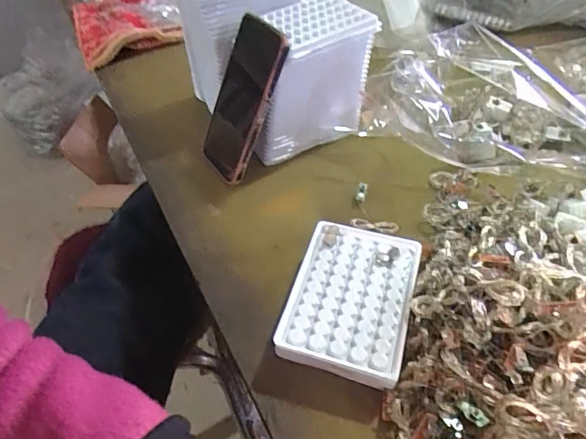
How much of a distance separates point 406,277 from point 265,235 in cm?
14.5

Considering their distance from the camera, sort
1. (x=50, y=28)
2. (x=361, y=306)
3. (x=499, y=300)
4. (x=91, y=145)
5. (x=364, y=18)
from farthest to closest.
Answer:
(x=50, y=28), (x=91, y=145), (x=364, y=18), (x=361, y=306), (x=499, y=300)

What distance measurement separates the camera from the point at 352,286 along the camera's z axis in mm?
377

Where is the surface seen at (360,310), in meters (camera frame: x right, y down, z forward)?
(0.053, 0.072, 0.361)

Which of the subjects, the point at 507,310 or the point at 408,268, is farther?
the point at 408,268

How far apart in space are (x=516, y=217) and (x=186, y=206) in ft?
1.068

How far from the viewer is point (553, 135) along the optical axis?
1.698 feet

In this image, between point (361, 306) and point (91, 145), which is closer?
point (361, 306)

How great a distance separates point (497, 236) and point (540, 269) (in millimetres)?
65

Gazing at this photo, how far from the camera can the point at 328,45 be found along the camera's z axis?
1.493 ft

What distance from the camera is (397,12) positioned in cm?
86.8

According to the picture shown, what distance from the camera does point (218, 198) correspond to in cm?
49.0

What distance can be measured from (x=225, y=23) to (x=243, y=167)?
0.156m

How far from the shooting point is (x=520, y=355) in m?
0.303

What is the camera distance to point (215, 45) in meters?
0.503

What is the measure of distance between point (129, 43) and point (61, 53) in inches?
43.67

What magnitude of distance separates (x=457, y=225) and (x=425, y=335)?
0.140 m

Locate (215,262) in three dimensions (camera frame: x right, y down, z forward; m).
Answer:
(-0.073, 0.041, 0.436)

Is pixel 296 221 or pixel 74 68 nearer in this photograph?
pixel 296 221

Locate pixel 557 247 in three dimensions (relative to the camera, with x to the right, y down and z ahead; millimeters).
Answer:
(218, 23, 377)

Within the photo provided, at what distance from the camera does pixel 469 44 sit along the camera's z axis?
1.393 feet

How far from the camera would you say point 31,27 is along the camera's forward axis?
161.8cm

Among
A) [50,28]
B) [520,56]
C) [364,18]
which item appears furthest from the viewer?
[50,28]
